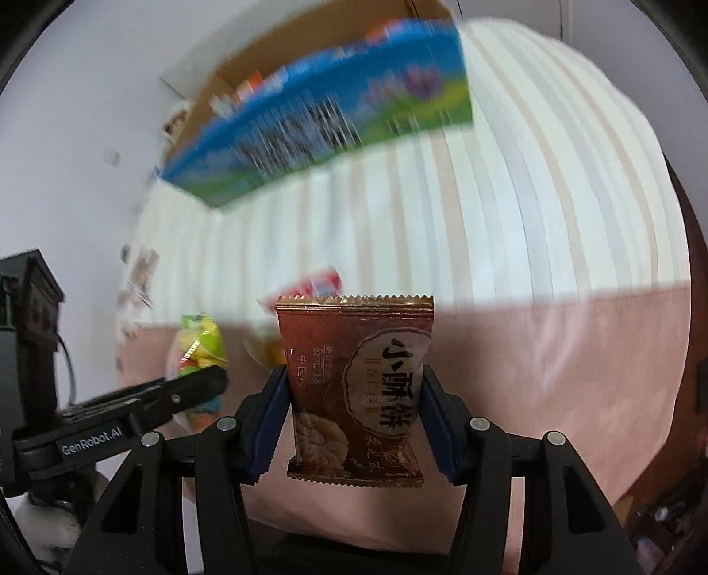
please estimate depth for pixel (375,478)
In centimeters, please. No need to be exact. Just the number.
10
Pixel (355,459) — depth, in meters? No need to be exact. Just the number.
0.10
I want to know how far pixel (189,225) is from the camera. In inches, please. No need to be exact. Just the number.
12
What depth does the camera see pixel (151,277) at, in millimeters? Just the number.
338
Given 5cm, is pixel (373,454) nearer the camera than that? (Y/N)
N.
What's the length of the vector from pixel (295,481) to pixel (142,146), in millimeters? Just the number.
1533
